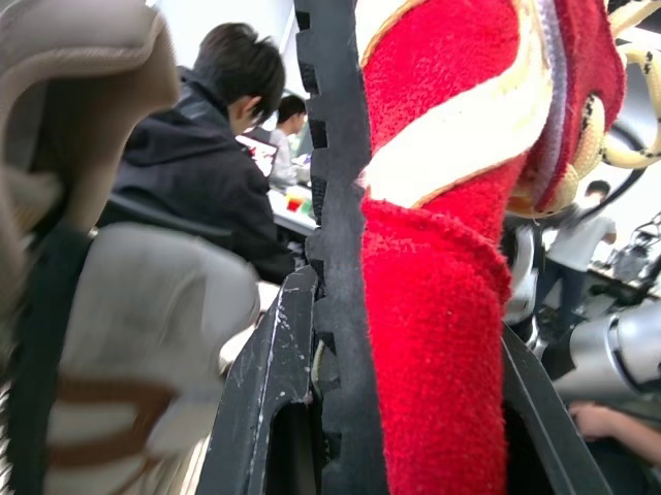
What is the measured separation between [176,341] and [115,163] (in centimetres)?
8.8

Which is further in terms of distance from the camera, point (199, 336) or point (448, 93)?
point (199, 336)

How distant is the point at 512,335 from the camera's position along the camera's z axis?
0.07 metres

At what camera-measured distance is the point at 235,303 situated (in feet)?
0.45

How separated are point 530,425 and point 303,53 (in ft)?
0.29

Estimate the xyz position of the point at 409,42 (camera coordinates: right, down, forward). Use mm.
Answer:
(11, -31, 62)

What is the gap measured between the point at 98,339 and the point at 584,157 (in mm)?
132

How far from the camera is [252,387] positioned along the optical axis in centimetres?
6.5

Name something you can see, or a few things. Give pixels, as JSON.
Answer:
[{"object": "cluttered desk", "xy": [294, 201]}]

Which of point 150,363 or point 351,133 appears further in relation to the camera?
point 150,363

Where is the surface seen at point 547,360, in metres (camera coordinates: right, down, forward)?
(0.178, 0.098, 0.340)

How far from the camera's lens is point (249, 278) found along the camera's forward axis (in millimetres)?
143

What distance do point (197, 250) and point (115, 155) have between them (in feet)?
0.21

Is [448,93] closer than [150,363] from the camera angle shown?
Yes

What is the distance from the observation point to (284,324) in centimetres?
7.3

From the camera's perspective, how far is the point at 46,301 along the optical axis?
0.11 metres

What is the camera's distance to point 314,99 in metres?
0.09

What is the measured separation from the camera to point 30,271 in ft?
0.37
